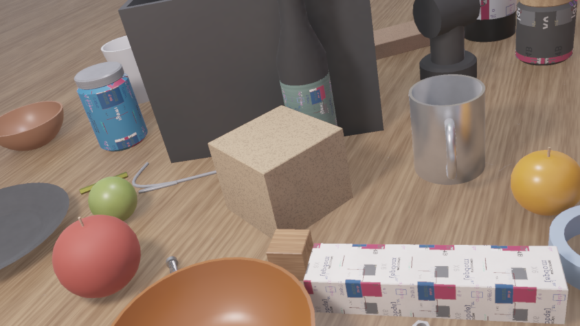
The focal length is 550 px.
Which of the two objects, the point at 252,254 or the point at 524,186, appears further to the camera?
the point at 252,254

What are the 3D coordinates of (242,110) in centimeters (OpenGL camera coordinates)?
(-6.3, 7.0, -72.6)

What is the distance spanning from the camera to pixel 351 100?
0.717m

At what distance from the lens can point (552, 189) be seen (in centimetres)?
50.2

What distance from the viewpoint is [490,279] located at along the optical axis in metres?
0.430

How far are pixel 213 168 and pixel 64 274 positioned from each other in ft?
0.871

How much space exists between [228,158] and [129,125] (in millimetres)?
303

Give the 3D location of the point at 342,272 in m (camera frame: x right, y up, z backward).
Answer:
(0.045, -0.094, -0.467)

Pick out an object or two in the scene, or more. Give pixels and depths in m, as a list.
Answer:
- bowl [28, 121]: 0.948 m
- jar [111, 106]: 0.791 m
- mug [448, 124]: 0.553 m

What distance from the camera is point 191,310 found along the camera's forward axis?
0.490m

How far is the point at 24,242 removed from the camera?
2.167 ft

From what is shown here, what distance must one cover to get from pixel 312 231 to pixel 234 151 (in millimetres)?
120

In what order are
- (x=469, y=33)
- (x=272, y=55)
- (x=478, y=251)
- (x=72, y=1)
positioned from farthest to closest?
1. (x=72, y=1)
2. (x=469, y=33)
3. (x=272, y=55)
4. (x=478, y=251)

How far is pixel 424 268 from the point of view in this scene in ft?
1.489

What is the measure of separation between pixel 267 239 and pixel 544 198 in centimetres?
27.7

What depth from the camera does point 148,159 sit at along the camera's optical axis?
793 millimetres

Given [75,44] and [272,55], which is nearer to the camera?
[272,55]

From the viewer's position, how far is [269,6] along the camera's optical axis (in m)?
0.653
